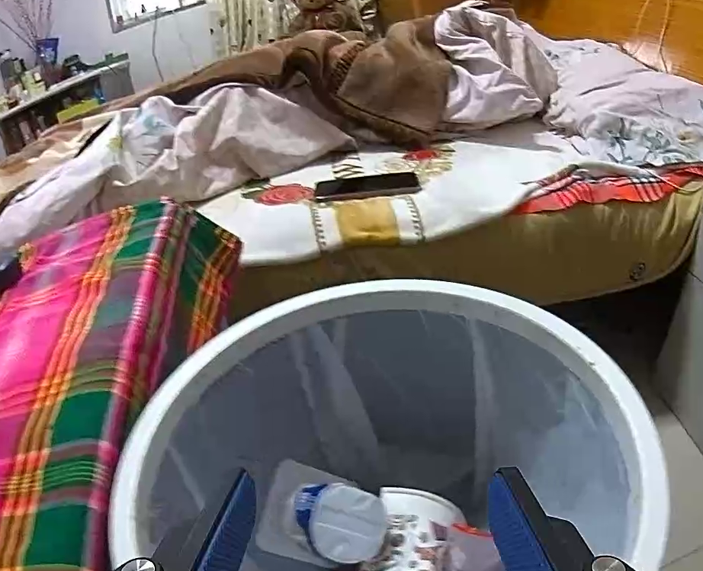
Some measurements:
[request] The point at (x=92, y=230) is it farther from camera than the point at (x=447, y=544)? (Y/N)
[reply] Y
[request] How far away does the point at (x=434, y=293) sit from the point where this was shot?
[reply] 26.6 cm
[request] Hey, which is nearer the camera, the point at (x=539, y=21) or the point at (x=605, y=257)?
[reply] the point at (x=605, y=257)
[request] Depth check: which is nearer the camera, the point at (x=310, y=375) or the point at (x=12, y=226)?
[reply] the point at (x=310, y=375)
